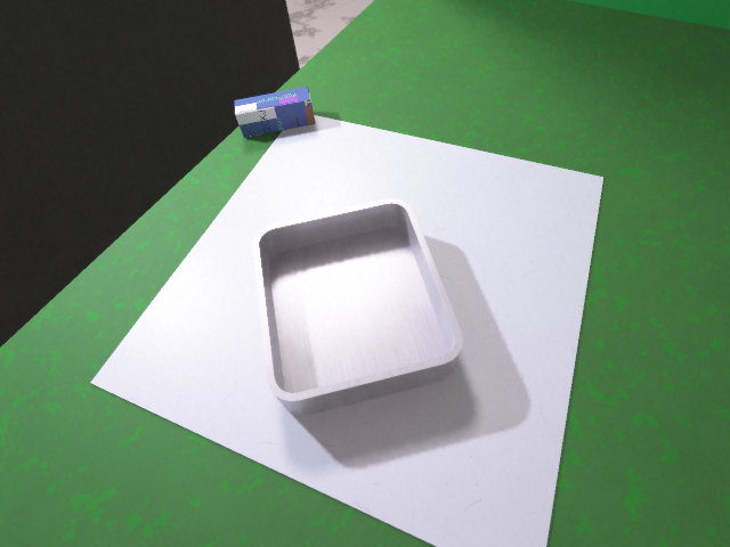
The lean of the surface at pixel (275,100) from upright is 89 degrees.
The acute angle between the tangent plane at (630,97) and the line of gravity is 90 degrees.
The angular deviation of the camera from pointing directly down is 33 degrees.
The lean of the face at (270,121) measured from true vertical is 0 degrees.
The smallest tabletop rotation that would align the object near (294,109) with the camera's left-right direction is 13 degrees.
